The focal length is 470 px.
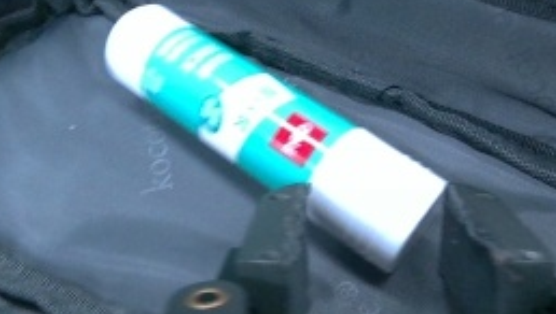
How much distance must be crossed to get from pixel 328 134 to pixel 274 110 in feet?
0.094

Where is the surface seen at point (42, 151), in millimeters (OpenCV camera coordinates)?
(-66, -1, 143)

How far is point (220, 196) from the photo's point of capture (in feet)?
0.428

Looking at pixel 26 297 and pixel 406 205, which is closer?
pixel 406 205

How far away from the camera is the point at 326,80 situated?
14.2 centimetres

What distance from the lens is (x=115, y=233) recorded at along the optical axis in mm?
127

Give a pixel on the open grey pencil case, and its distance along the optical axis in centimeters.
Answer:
(552, 65), 10.3 centimeters

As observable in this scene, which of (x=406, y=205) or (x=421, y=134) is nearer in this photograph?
(x=406, y=205)

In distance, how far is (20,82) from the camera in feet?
0.509

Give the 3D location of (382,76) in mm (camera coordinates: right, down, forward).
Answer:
(31, -23, 136)

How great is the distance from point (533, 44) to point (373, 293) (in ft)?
0.228

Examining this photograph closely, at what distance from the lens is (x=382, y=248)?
8.7 cm

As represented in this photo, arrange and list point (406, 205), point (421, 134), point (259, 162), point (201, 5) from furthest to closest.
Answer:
point (201, 5) → point (421, 134) → point (259, 162) → point (406, 205)

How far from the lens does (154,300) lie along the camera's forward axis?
0.116 meters

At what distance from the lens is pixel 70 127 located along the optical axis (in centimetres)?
14.8

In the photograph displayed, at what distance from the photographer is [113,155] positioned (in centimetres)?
14.1

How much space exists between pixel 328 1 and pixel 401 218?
7.2cm
